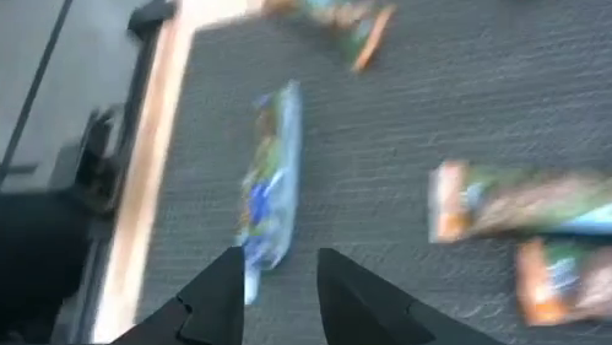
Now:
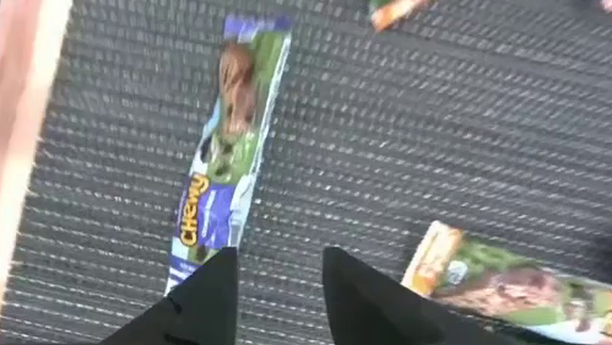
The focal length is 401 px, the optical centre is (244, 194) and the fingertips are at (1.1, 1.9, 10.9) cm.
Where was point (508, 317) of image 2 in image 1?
[536, 221]
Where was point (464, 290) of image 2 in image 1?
[482, 208]
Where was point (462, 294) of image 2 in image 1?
[484, 213]
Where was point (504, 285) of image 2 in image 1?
[519, 193]
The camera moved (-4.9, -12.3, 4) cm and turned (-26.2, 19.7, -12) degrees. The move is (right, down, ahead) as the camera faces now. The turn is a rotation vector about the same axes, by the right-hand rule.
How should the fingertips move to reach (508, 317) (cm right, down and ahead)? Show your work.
Same point in image 1: (536, 221)
Lens distortion: small
With the camera's turn undone = (536, 221) rotated by (26.2, -19.7, 12) degrees = (377, 82)
Shift in y = 82 − 317 = -235 px
Pixels from centre = 82 − 194 = -112 px
Depth = (focal length × move down − pixels from centre × move ahead) ÷ shift = (401 × (-12.3) − (-112) × 4) ÷ (-235) = (-4932.3 − (-448)) ÷ (-235) = -4484.3 ÷ (-235) = 19.1 cm
Right of the camera = (x − centre x) × depth ÷ focal length = (508 − 244) × 19.1 ÷ 401 = 12.6 cm
Down from the camera = (y − centre y) × depth ÷ focal length = (317 − 194) × 19.1 ÷ 401 = 5.9 cm
From the fingertips = (right, down, depth) − fingertips = (12.6, 5.9, 19.1) − (1.1, 1.9, 10.9) = (11.5, 4.0, 8.2) cm
Would closing now pinch that exact spot? no
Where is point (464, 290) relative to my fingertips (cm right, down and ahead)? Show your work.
Same point in image 1: (482, 208)
Lens distortion: small
With the camera's turn undone = (482, 208) rotated by (26.2, -19.7, 12) degrees = (341, 59)
Shift in y = 59 − 290 = -231 px
Pixels from centre = 59 − 194 = -135 px
Depth = (focal length × move down − pixels from centre × move ahead) ÷ shift = (401 × (-12.3) − (-135) × 4) ÷ (-231) = (-4932.3 − (-540)) ÷ (-231) = -4392.3 ÷ (-231) = 19.0 cm
Right of the camera = (x − centre x) × depth ÷ focal length = (464 − 244) × 19.0 ÷ 401 = 10.4 cm
Down from the camera = (y − centre y) × depth ÷ focal length = (290 − 194) × 19.0 ÷ 401 = 4.5 cm
From the fingertips = (right, down, depth) − fingertips = (10.4, 4.5, 19.0) − (1.1, 1.9, 10.9) = (9.3, 2.6, 8.1) cm
Would closing now pinch that exact spot? no
